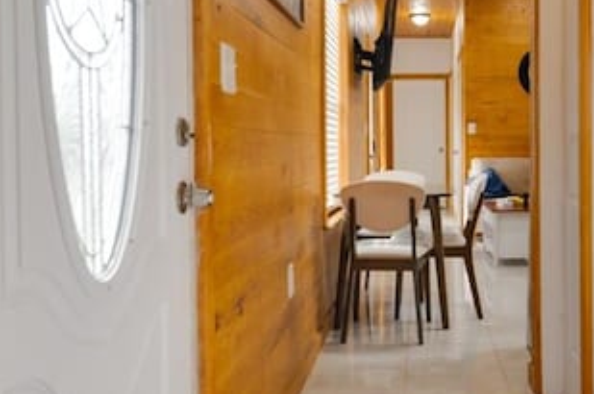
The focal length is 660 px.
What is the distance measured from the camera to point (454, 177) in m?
9.30

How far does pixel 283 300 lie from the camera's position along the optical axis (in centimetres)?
263

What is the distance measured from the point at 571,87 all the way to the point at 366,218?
4.81 ft

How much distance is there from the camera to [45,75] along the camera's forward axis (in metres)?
0.98

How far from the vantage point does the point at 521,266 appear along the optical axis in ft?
18.5

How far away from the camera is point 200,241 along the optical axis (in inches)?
64.0

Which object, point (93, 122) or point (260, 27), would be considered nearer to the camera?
point (93, 122)

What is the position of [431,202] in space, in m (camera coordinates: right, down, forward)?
(0.81, 0.03, 3.87)

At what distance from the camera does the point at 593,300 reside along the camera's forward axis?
1.83 meters

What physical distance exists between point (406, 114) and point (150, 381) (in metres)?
9.20

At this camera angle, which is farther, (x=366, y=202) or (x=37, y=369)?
(x=366, y=202)

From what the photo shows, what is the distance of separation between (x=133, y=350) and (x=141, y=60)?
1.78ft

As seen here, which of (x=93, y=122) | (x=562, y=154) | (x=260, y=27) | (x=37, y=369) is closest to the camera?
(x=37, y=369)

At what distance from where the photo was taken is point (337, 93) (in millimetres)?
4629

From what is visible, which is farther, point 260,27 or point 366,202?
point 366,202

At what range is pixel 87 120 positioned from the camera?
1.14 meters

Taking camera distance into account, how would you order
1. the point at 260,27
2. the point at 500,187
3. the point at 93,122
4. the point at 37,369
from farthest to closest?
the point at 500,187, the point at 260,27, the point at 93,122, the point at 37,369

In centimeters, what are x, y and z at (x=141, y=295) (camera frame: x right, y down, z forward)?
(-28, 18, 133)

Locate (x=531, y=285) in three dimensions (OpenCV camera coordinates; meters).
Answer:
(1.04, 0.40, 2.82)

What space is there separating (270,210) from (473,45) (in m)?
5.36

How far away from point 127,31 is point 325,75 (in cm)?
269

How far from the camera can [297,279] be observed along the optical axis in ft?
9.61

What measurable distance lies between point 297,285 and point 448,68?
792cm
